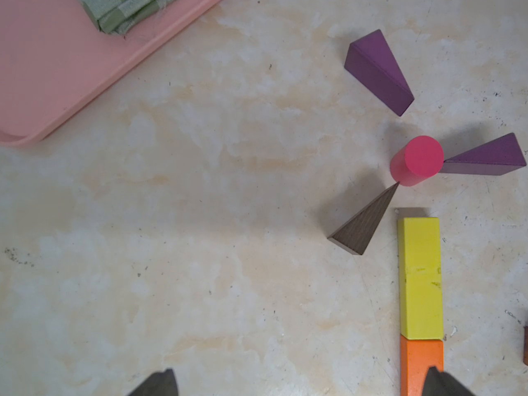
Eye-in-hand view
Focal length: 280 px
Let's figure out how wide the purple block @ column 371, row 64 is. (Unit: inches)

~1.2 in

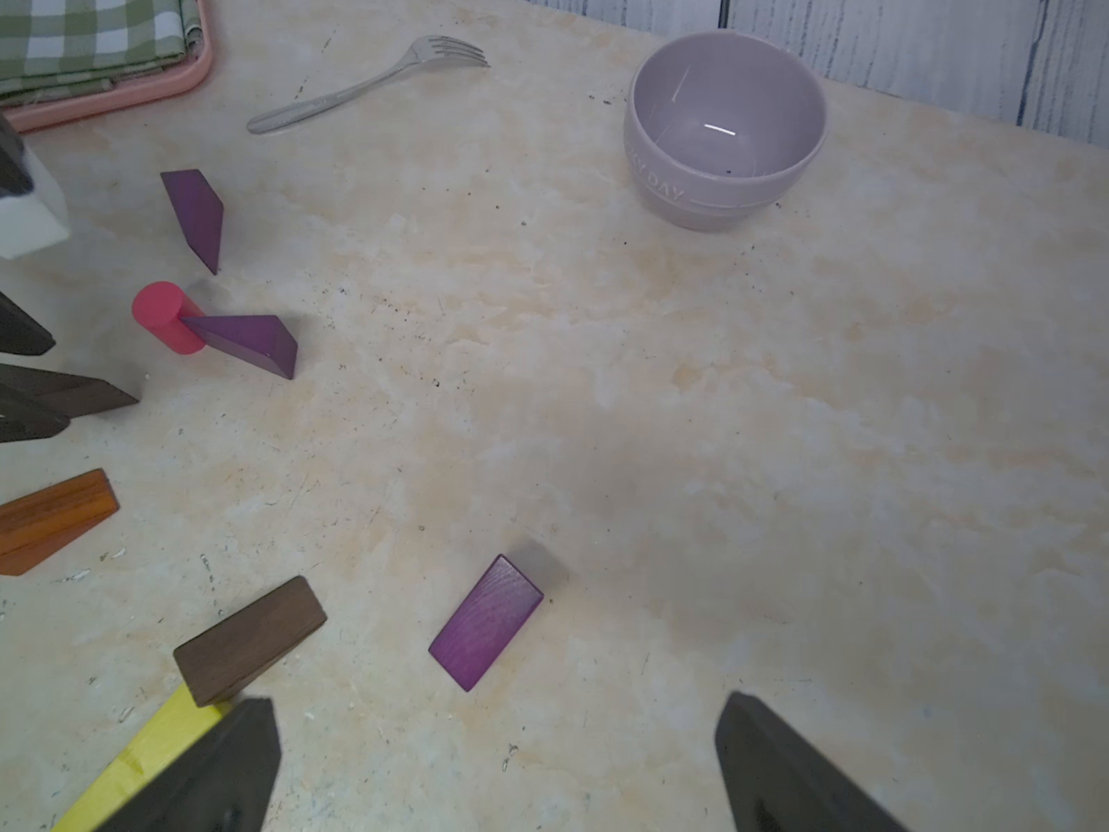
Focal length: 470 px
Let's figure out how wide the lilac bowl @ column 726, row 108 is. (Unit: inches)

~4.7 in

